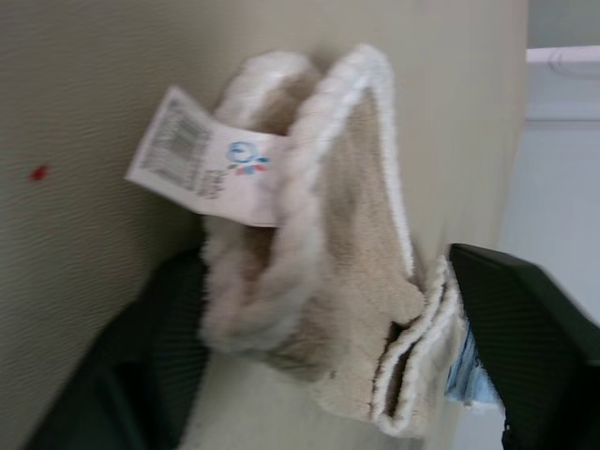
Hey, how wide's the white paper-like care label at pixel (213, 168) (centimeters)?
About 3 cm.

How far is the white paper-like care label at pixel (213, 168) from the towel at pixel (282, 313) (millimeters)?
About 36 mm.

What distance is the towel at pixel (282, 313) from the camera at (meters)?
About 0.07 m.

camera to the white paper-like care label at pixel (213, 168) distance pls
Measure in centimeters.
About 8 cm.

